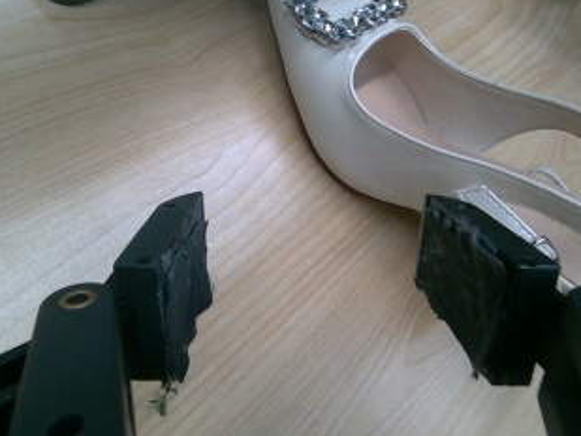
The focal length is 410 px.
Is pixel [220, 421] more remote from the camera than the shoe located at [439, 124]?
No.
Not the pixel distance, the real one: how far is pixel [51, 36] from pixel [66, 395] (inches)?
7.1 inches.
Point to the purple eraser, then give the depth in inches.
Not visible.
Depth estimate for pixel [339, 397], please. Use inches.
6.8 inches.
